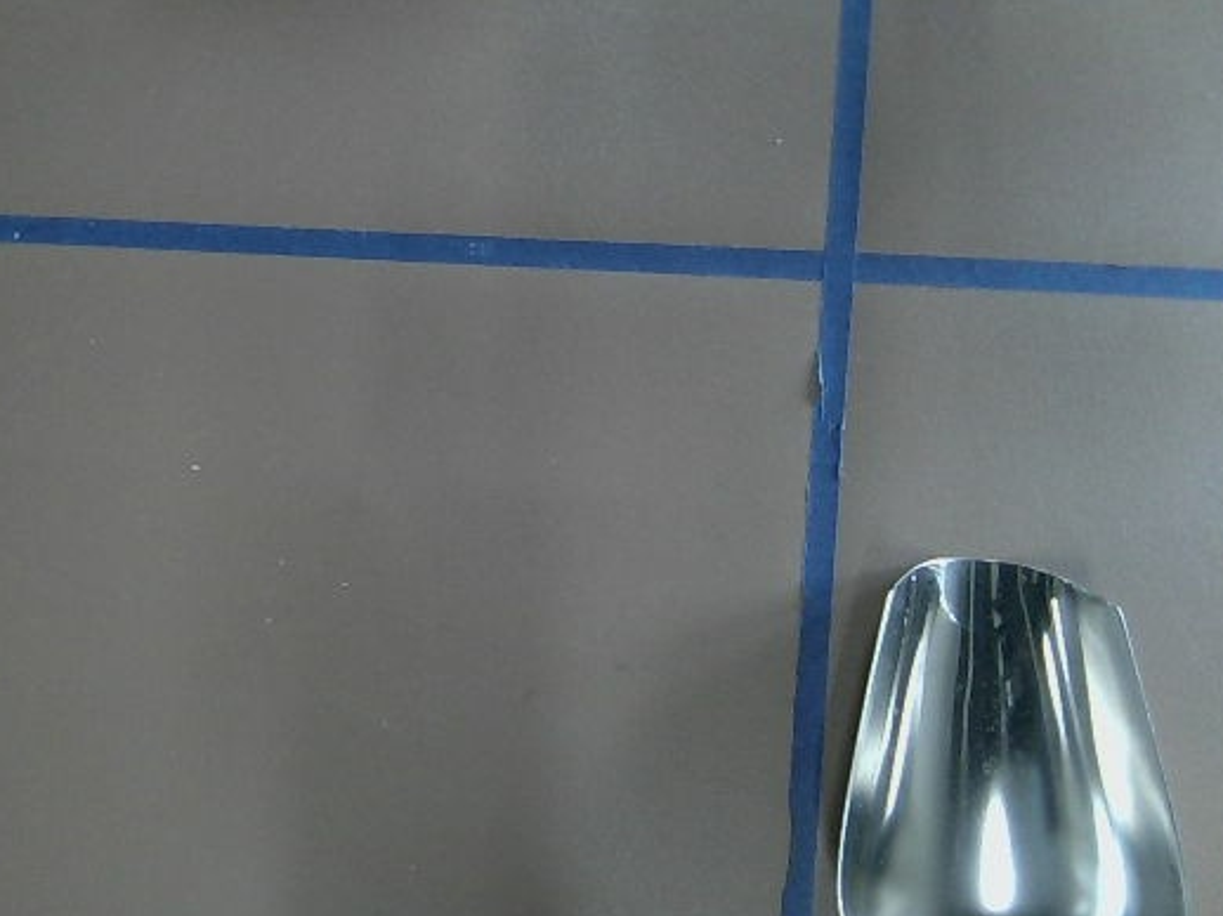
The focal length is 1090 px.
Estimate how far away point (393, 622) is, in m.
0.370
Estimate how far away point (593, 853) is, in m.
0.360
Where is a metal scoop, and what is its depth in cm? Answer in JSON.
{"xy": [1009, 846], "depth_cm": 32.8}
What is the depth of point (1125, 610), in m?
0.348
